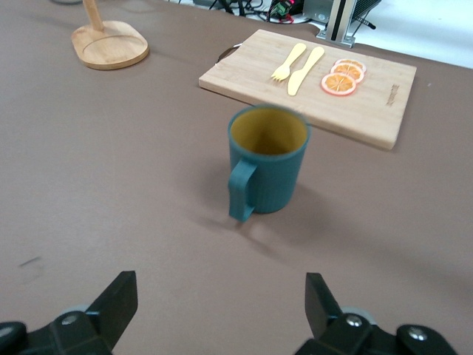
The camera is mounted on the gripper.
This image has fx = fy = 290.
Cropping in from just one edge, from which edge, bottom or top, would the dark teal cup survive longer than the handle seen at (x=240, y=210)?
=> bottom
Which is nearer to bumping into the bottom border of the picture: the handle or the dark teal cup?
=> the handle
